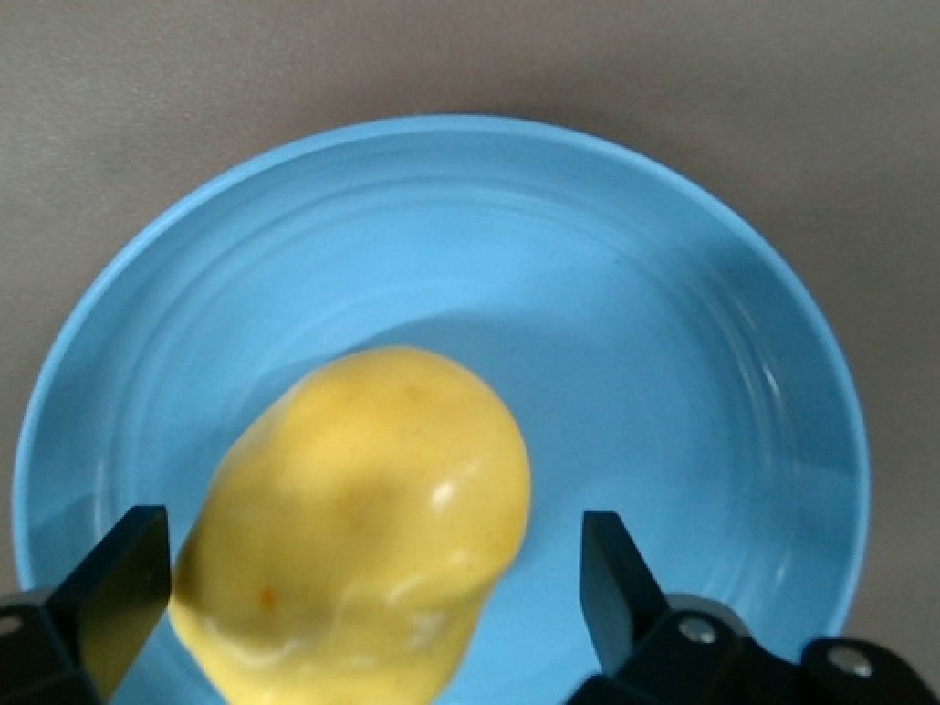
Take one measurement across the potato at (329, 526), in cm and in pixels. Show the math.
Actual size ≈ 6.3 cm
Edge pixels: (220, 470), (484, 606)
Apparent size = √((484 − 220)² + (606 − 470)²) = 297 px
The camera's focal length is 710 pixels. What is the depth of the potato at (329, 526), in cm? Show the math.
Distance from the camera = focal length × actual size ÷ apparent size = 710 × 6.3 ÷ 297 = 15.1 cm
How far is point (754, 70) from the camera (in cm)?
17.3
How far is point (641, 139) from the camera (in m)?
0.176
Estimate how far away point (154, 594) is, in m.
0.142
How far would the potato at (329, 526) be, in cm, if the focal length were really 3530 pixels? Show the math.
Distance from the camera = focal length × actual size ÷ apparent size = 3530 × 6.3 ÷ 297 = 74.9 cm
